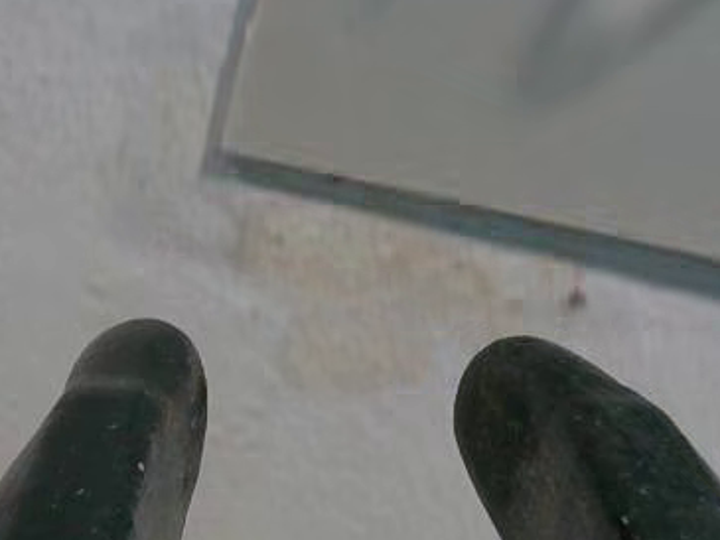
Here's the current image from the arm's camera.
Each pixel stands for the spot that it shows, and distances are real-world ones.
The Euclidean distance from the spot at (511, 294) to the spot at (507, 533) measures 0.112 meters.
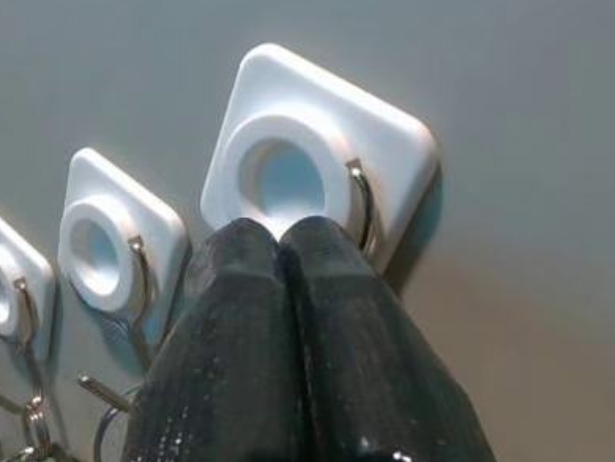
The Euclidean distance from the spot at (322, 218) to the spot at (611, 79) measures 0.045 meters.
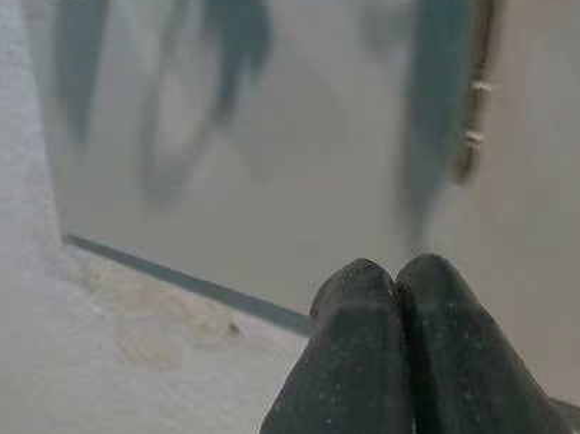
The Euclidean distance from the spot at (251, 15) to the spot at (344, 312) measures 0.125 meters.
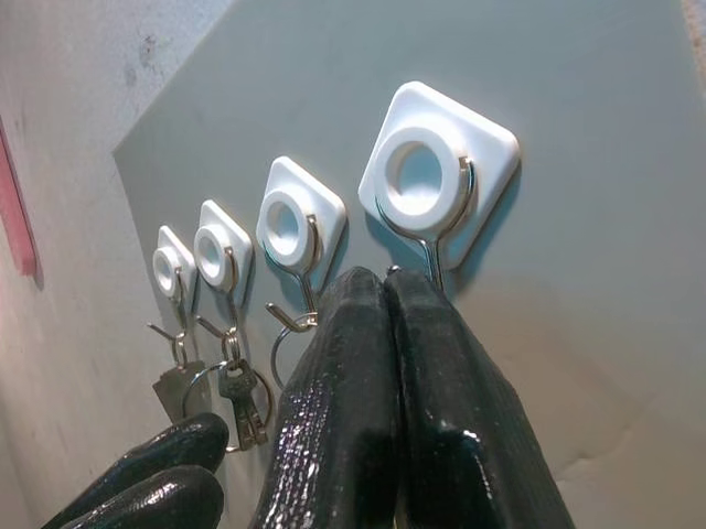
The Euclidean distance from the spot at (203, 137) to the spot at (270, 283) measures 0.081 meters.
